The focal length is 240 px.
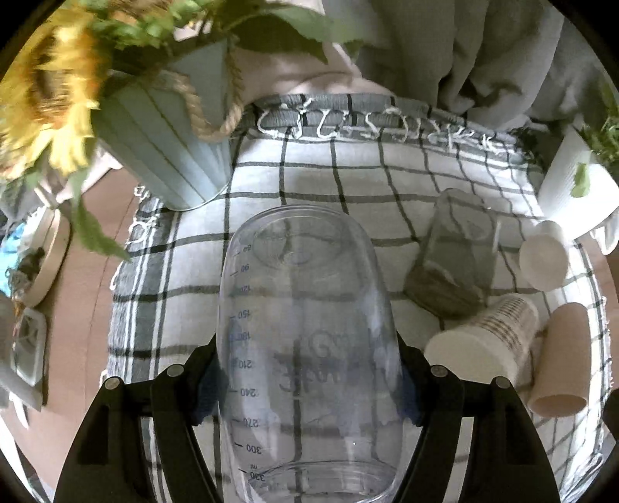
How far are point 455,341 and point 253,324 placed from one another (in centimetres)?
11.7

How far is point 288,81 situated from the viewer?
245 millimetres

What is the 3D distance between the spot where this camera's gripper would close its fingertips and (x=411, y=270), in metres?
0.086

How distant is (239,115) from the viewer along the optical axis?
0.178 metres

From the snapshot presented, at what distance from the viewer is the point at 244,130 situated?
0.895 ft

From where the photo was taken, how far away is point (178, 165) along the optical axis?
17.3 centimetres

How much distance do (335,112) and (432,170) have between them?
146 mm

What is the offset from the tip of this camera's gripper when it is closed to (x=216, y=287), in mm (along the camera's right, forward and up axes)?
(-76, 61, 14)

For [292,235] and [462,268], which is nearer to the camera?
[292,235]

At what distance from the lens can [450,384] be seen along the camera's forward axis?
0.062 m

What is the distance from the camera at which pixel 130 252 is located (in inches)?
8.33

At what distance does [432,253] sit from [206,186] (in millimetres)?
214

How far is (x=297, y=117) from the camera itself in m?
0.270

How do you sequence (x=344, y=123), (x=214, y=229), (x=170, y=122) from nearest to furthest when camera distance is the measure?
(x=170, y=122) < (x=214, y=229) < (x=344, y=123)

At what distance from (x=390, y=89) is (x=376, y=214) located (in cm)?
23.1

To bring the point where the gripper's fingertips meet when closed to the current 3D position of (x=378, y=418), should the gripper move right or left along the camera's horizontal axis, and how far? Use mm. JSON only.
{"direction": "right", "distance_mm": 25}

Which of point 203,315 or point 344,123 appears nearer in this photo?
point 203,315

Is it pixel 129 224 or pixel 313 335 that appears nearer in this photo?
pixel 313 335

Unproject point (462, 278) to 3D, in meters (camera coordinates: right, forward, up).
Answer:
(0.106, 0.136, -0.010)

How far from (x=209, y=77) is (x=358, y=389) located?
0.671 ft

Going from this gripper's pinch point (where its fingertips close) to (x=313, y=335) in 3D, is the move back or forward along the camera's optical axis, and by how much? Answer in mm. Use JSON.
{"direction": "back", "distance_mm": 53}

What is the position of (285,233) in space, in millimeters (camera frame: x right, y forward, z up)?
(-9, 103, 13)

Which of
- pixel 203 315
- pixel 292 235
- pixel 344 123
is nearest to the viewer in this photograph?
pixel 292 235

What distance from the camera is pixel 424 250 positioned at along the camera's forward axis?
156mm

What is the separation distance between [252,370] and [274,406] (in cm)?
1.5

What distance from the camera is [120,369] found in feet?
0.501

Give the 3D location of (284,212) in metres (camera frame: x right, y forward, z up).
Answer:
(-0.010, 0.110, 0.024)
